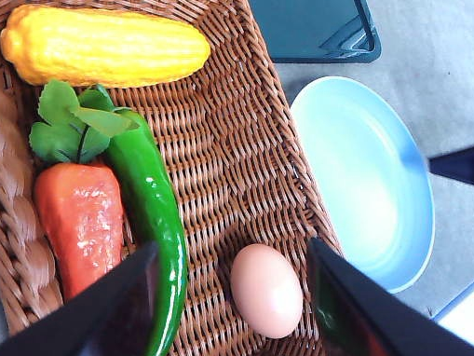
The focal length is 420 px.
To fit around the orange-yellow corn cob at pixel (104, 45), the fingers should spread 2 inches.
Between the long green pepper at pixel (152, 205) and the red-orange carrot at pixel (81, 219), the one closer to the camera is the red-orange carrot.
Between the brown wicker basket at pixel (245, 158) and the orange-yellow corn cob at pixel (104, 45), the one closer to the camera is the orange-yellow corn cob.
